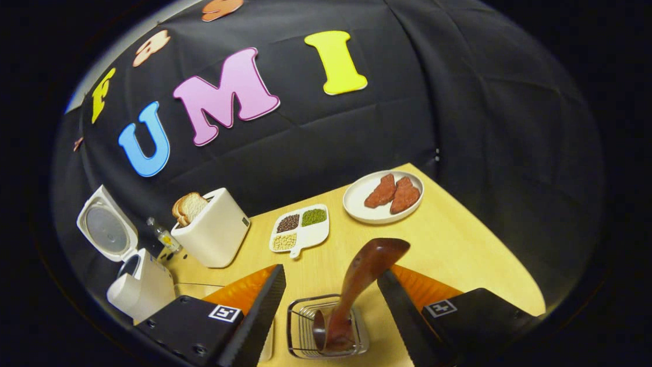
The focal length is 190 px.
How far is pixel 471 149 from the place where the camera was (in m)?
0.546

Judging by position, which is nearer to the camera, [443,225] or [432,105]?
[443,225]

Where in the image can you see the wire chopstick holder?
(298, 331)

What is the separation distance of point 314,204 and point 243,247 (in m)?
0.248

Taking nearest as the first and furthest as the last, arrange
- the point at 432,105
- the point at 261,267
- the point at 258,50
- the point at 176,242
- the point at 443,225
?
the point at 443,225, the point at 261,267, the point at 258,50, the point at 176,242, the point at 432,105

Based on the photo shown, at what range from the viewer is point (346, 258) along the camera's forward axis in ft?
1.030

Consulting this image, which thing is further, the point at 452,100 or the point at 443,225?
the point at 452,100

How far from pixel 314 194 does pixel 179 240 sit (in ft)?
1.621

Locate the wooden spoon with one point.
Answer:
(371, 258)

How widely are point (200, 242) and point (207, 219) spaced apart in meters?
0.069

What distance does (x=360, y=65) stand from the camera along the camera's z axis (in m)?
0.519

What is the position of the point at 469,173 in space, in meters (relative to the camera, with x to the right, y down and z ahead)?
(0.594, -0.046, 0.599)

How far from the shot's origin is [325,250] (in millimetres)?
351

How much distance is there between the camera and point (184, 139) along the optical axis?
0.517 metres

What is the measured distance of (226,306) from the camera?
0.224 ft

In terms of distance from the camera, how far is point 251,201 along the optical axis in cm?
66.1

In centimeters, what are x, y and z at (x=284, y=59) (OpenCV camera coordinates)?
(-13.9, -47.1, 47.7)

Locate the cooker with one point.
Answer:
(141,285)

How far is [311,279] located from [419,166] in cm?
67.1

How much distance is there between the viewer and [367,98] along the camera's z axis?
0.576 metres

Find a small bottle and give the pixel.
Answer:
(160, 235)

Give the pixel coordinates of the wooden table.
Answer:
(456,249)

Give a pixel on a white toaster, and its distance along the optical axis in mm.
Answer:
(210, 232), 372 mm
